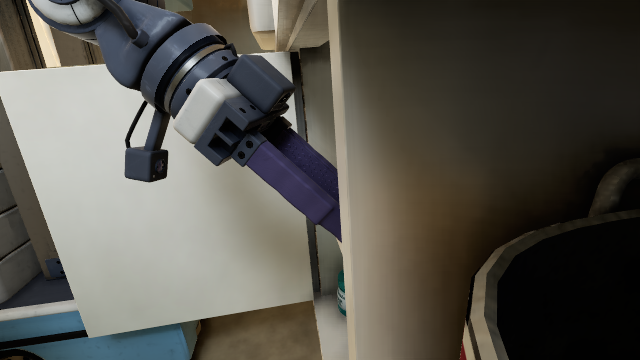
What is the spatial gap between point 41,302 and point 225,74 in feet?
2.286

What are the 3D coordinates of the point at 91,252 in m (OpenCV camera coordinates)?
(-0.374, 0.119, 0.544)

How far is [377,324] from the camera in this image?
0.519 ft

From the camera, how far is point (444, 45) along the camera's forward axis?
0.403ft

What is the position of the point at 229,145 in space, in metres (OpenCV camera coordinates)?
(-0.055, -0.021, 0.204)

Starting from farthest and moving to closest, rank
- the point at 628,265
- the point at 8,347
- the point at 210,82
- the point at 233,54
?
1. the point at 8,347
2. the point at 233,54
3. the point at 210,82
4. the point at 628,265

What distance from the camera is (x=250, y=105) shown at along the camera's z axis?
0.706ft

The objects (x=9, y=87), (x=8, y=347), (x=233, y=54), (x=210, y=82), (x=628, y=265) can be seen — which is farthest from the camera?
(x=8, y=347)

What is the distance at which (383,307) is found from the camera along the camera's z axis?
15.5 cm

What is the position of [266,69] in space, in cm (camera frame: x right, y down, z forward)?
(-3.5, -7.2, 21.8)

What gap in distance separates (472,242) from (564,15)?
0.096m

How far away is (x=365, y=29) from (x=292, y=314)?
2.817 ft

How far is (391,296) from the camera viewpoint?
6.07 inches

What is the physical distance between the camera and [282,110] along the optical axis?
10.01 inches

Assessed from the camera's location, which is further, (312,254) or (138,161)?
(312,254)

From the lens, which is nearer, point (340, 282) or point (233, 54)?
point (233, 54)

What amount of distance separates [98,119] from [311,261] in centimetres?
42.3

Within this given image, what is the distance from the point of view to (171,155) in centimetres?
51.9

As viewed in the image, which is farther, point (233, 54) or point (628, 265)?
point (233, 54)

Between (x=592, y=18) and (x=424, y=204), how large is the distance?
9.4 centimetres

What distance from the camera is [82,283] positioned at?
0.558m

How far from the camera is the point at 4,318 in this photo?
2.002 feet

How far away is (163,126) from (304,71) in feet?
1.047
